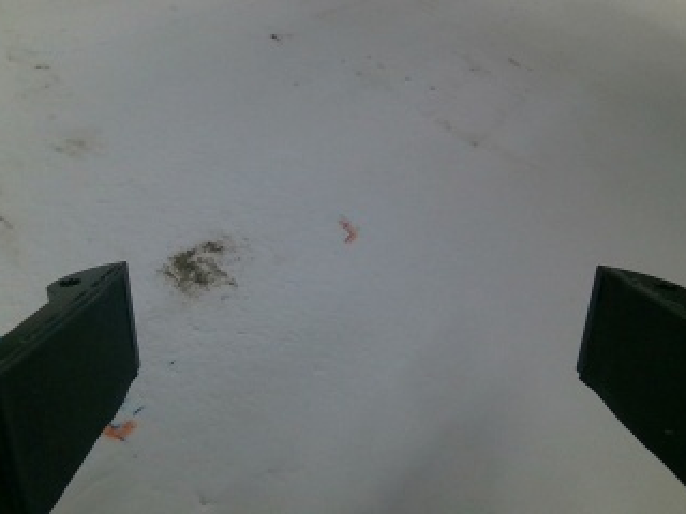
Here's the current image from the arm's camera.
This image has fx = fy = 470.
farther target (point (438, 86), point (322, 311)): point (438, 86)
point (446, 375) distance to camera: 148 millimetres
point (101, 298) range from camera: 76 millimetres
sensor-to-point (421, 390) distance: 142 millimetres
